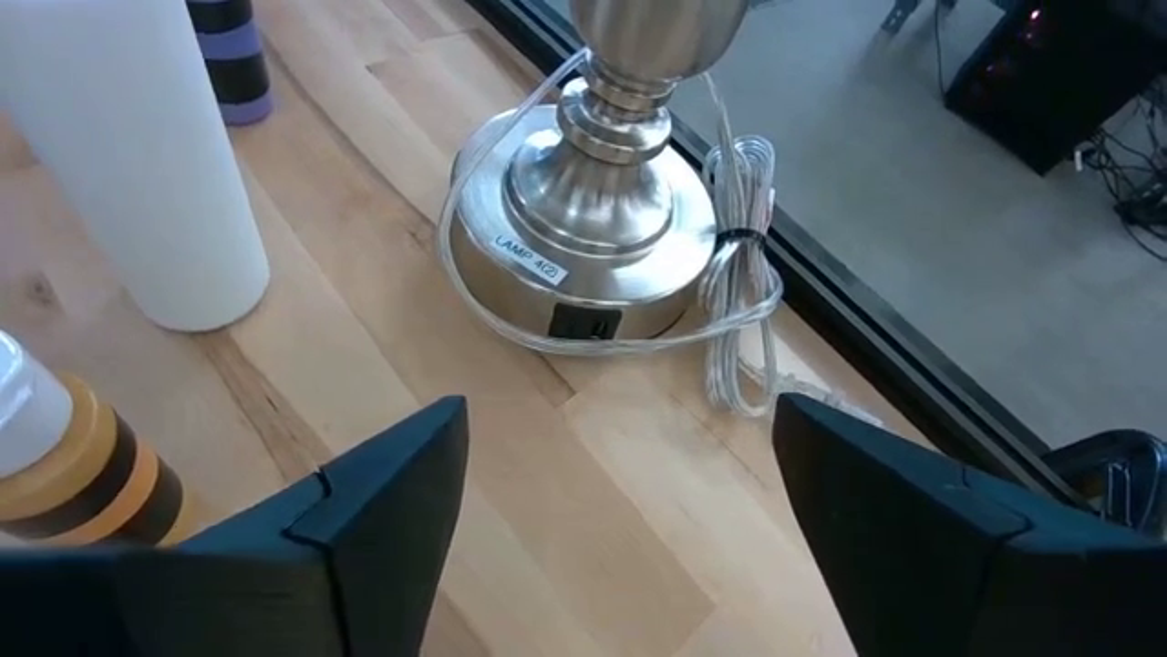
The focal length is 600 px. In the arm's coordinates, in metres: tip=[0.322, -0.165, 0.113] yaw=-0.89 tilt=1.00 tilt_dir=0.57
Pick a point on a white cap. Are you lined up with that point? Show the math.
White cap: pixel (33, 395)
Spot straight below the gripper: (549, 583)
Error right in the image ≈ -0.117 m
Error up in the image ≈ 0.008 m
Image right, in the arm's axes = (cos(yaw), sin(yaw)) = (cos(-0.89), sin(-0.89)) = (0.629, -0.777)
Image up, in the arm's axes = (-sin(yaw), cos(yaw)) = (0.777, 0.629)
Move = error right × image right + error up × image up = -0.117 × (0.629, -0.777) + 0.008 × (0.777, 0.629) = (-0.067, 0.096) m
New position = tip + move = (0.322, -0.165) + (-0.067, 0.096) = (0.255, -0.069) m
Length of the move = √((-0.067)² + 0.096²) = 0.117 m
Lined up (within 0.02 m)? 0.117 ≥ 0.02, so no
